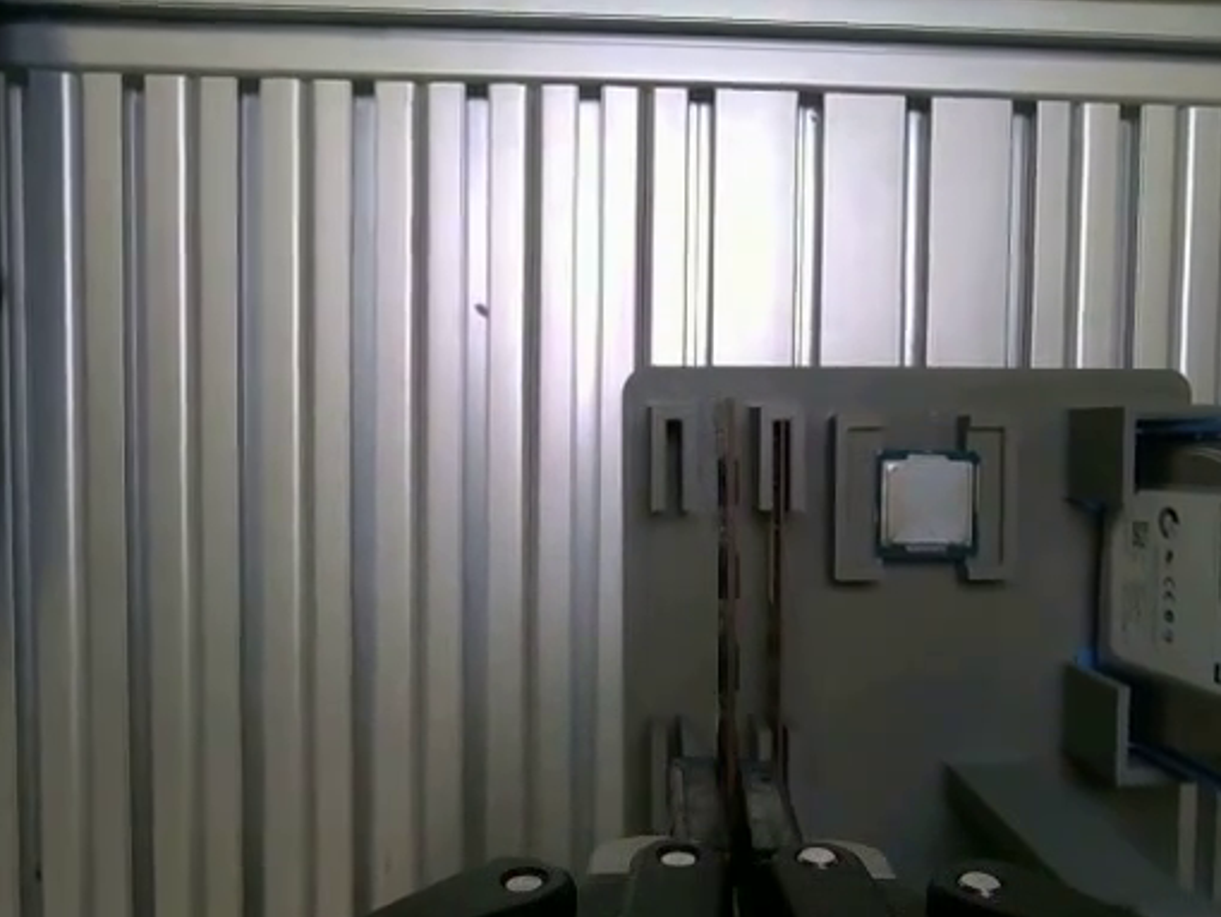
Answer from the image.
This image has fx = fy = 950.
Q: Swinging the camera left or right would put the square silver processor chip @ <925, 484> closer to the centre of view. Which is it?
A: right
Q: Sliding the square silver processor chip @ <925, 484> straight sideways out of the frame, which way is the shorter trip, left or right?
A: right
